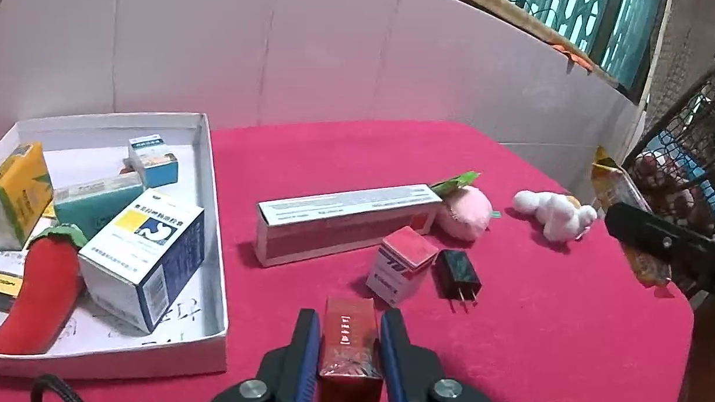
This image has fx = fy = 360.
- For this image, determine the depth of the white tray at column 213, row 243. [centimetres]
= 24.6
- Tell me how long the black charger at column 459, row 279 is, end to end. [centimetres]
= 5.1
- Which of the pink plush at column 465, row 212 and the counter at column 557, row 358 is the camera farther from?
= pink plush
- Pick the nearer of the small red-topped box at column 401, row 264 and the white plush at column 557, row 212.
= small red-topped box
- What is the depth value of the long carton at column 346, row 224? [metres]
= 0.293
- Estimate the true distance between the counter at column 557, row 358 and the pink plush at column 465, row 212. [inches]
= 6.6
